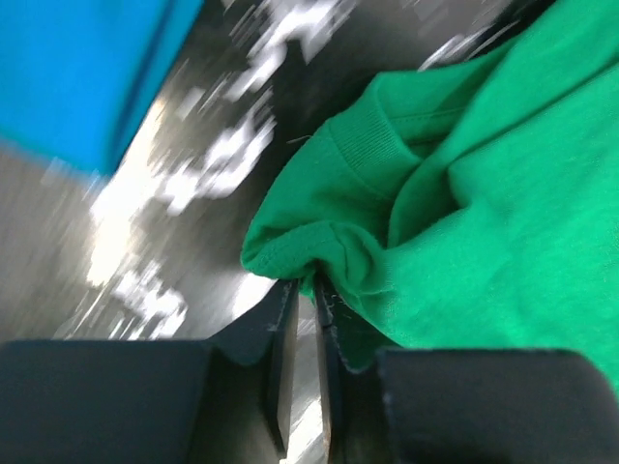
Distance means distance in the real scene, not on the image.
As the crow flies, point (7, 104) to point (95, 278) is 6.6 cm.
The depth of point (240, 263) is 15.1 cm.
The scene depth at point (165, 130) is 12.7 cm.
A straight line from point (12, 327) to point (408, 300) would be 15.5 cm long.
